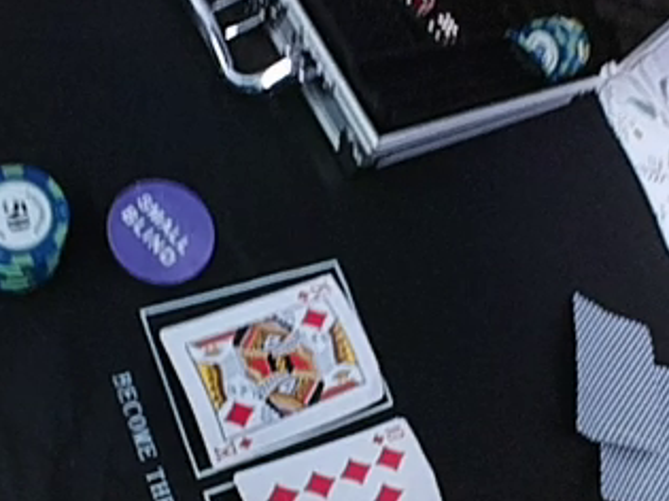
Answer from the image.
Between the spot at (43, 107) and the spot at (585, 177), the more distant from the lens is the spot at (585, 177).
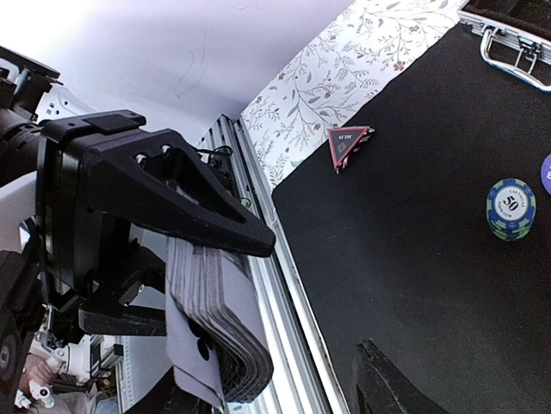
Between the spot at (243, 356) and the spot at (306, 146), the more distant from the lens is the spot at (306, 146).
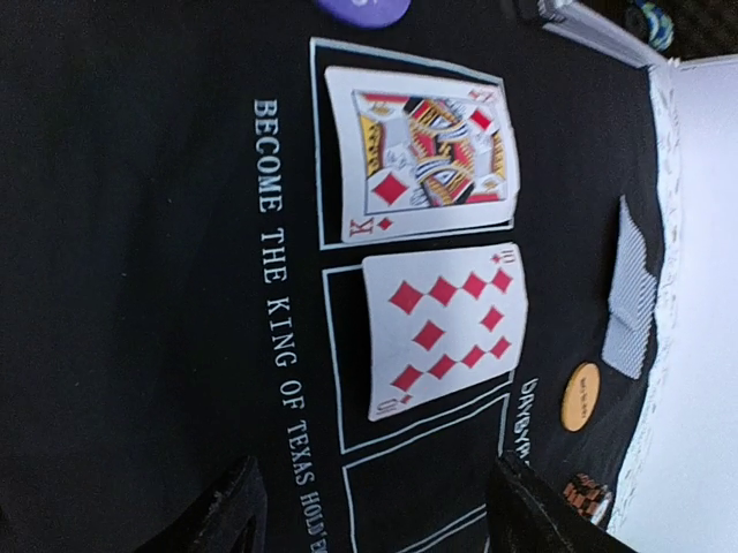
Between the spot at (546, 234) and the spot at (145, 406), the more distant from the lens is the spot at (546, 234).
